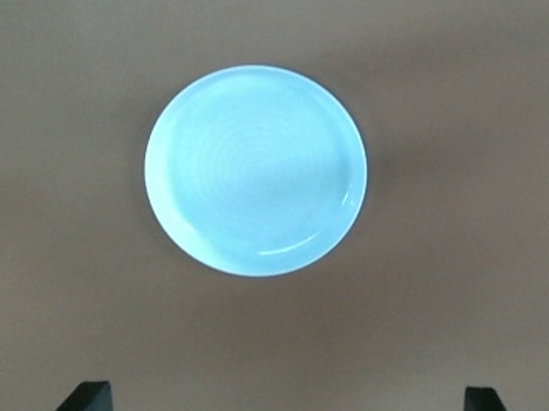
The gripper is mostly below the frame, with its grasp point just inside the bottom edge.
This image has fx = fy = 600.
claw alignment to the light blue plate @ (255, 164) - Left: 5 centimeters; up: 3 centimeters.
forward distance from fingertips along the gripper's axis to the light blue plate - 36 centimeters.
